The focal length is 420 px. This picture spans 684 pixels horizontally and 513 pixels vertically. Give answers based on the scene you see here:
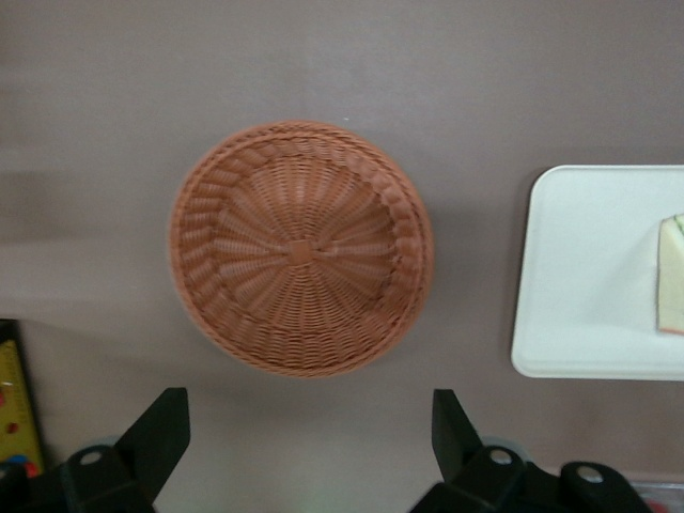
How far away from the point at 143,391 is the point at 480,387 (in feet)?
1.527

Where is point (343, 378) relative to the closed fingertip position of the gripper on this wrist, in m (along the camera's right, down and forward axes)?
(0.010, 0.105, 0.395)

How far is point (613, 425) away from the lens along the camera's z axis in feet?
1.826

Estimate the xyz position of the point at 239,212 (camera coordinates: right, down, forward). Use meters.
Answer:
(-0.123, -0.058, 0.484)

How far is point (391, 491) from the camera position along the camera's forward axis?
60.9 cm

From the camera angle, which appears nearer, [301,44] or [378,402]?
[301,44]

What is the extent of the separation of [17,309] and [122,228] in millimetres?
198

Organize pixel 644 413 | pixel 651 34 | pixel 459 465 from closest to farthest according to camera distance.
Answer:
pixel 459 465
pixel 651 34
pixel 644 413

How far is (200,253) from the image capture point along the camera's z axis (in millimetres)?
483

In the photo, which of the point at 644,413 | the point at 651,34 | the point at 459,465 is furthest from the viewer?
the point at 644,413

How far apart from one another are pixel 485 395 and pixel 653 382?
21.4 centimetres

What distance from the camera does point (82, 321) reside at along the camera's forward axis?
21.80 inches

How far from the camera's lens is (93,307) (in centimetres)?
54.7

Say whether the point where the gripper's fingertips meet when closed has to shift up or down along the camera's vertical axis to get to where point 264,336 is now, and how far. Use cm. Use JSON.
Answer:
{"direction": "down", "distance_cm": 4.0}

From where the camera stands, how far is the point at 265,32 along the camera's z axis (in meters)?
0.440

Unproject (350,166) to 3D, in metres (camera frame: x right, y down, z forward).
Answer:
(0.006, -0.105, 0.454)

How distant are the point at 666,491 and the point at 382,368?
0.437 m

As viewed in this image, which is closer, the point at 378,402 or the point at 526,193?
the point at 526,193

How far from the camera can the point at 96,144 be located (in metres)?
0.484

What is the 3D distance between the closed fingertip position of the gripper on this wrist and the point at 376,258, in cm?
33.7

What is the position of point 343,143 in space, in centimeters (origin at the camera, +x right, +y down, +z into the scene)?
(-0.1, -11.8, 41.2)

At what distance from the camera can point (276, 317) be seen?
20.48 inches

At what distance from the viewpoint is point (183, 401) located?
14.5cm

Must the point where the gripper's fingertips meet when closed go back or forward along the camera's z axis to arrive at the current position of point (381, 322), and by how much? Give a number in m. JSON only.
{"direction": "forward", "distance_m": 0.325}

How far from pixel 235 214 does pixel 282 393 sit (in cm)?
25.6

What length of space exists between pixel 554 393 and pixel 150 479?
55.5 cm

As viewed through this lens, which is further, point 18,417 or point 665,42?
point 18,417
